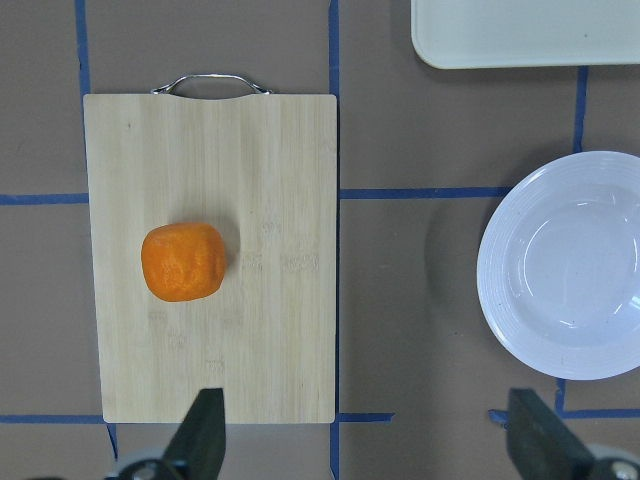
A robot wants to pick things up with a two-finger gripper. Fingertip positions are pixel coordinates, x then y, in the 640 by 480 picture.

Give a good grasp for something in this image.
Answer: [[138, 261], [233, 259]]

